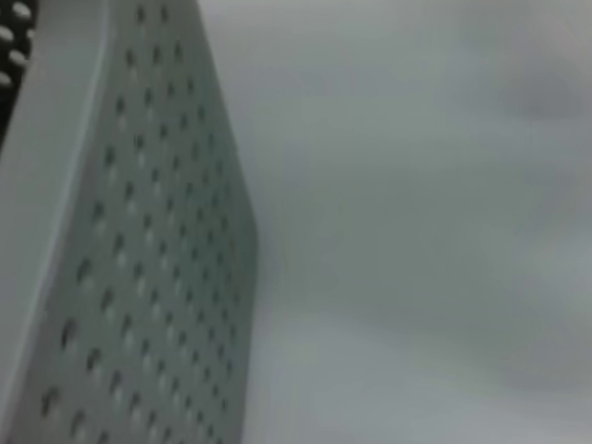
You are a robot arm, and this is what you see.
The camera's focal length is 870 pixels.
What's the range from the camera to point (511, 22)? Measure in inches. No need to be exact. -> About 12in from the camera.
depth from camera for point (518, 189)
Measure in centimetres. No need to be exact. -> I'd say 27cm.
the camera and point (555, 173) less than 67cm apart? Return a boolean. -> True
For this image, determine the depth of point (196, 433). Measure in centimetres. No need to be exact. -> 19cm or so.
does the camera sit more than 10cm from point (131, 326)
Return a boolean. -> True
